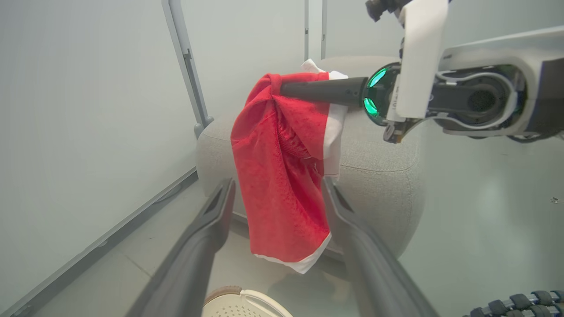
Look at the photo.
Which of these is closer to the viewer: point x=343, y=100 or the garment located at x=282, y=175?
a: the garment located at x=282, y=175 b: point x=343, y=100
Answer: b
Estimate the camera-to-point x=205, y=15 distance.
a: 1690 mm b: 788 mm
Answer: b
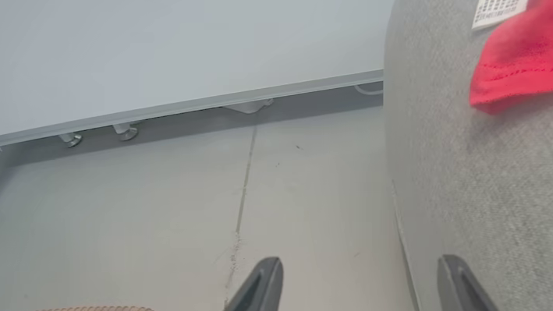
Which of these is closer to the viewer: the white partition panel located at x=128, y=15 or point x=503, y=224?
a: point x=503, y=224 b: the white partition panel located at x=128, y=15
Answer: a
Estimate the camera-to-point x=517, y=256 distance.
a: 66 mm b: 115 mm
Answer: b
